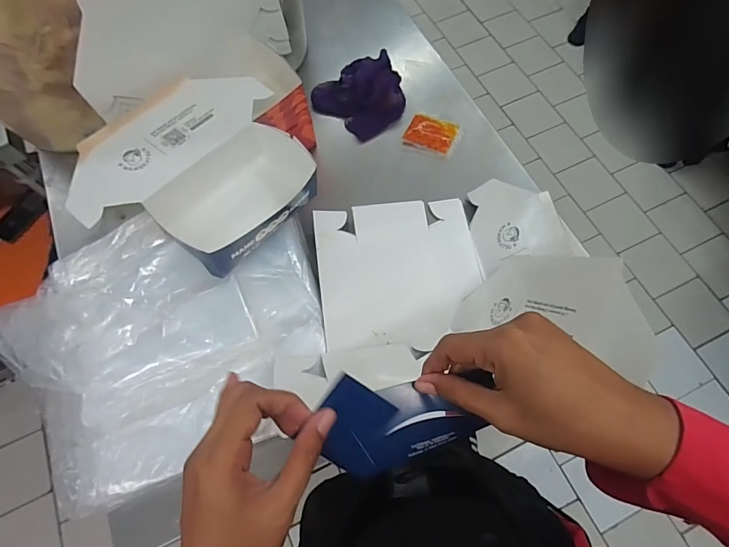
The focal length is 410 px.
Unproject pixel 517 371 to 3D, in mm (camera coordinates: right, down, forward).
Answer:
(87, 56, 223)

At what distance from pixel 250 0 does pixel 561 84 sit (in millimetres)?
1510

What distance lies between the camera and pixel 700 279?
129.9cm

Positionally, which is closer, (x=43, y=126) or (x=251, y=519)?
(x=251, y=519)

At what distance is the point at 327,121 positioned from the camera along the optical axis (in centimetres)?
70.3

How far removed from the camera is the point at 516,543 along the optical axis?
311mm

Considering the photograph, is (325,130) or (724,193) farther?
(724,193)

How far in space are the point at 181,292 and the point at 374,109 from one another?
1.334 feet

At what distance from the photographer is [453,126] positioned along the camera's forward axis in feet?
2.192

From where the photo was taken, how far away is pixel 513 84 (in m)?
1.724

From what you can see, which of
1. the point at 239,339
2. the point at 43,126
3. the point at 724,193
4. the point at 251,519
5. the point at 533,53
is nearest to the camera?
the point at 251,519

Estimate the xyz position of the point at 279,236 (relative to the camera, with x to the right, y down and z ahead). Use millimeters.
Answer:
(-117, -50, 579)

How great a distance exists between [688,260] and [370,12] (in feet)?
4.283

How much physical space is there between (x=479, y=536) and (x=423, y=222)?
40.8 centimetres

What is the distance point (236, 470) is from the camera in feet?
0.756

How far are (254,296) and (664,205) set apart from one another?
149.6 centimetres

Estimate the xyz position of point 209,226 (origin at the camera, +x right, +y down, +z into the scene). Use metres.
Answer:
(-0.197, -0.060, 0.541)

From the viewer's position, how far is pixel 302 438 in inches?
9.94

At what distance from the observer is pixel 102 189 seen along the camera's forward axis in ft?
1.619

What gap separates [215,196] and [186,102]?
0.131 m

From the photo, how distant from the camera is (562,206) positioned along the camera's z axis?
57.04 inches

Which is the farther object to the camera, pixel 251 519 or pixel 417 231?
pixel 417 231

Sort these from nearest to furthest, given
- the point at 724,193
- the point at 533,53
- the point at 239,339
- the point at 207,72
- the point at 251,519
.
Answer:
the point at 251,519, the point at 239,339, the point at 207,72, the point at 724,193, the point at 533,53
